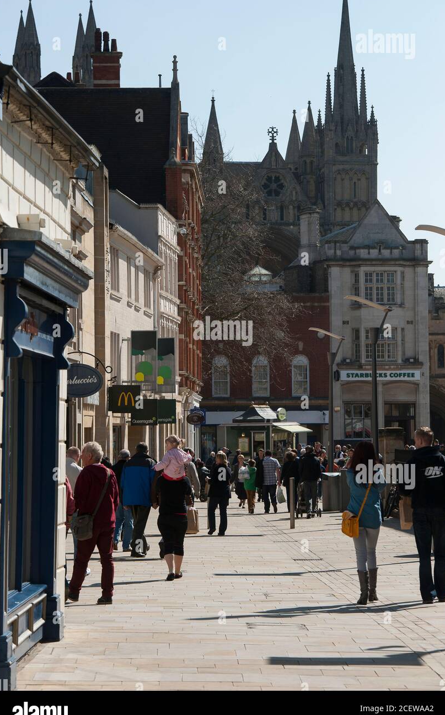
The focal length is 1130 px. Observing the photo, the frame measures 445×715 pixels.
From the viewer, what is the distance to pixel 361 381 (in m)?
65.0

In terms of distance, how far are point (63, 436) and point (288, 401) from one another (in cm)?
5909

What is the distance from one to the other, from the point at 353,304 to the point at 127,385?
35817 mm

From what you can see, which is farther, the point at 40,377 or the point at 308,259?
the point at 308,259

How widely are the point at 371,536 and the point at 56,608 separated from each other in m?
4.01

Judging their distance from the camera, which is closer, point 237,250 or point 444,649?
point 444,649

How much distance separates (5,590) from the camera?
7599 millimetres

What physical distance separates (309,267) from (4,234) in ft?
222

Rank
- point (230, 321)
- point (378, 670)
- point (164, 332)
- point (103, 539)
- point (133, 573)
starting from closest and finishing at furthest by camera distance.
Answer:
point (378, 670), point (103, 539), point (133, 573), point (164, 332), point (230, 321)

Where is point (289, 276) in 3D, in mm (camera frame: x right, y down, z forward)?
(4415, -5346, 74870)

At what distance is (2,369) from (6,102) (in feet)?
6.06

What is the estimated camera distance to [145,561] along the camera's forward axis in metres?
17.1

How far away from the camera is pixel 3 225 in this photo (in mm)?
7434

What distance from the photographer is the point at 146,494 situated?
1706 cm

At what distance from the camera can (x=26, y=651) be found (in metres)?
8.57

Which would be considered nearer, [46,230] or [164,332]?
[46,230]

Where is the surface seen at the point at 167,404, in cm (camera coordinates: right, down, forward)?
(-165, 142, 3419)

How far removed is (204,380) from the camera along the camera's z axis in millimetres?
69376

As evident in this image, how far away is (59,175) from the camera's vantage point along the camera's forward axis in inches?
404

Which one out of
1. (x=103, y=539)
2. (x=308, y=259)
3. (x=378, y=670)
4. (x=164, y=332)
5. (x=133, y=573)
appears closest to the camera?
(x=378, y=670)

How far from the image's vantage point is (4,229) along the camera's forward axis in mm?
7434

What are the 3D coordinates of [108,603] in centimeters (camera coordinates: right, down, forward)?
(-120, 260, 1198)
